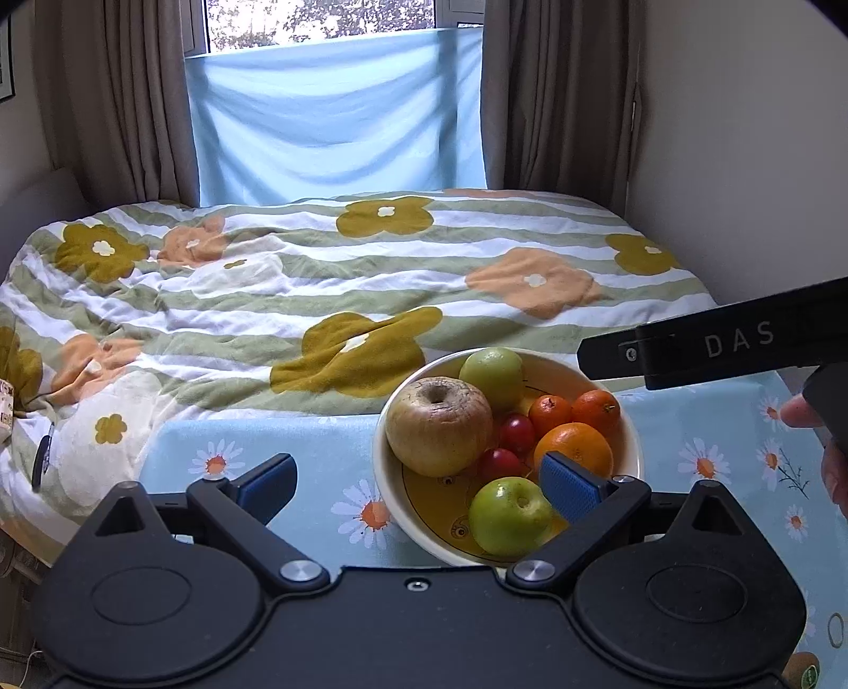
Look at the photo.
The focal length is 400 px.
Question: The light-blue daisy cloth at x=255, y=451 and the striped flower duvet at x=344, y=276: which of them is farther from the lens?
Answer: The striped flower duvet

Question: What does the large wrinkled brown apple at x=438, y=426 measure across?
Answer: 2.9 in

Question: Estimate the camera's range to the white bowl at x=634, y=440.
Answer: 10.6 in

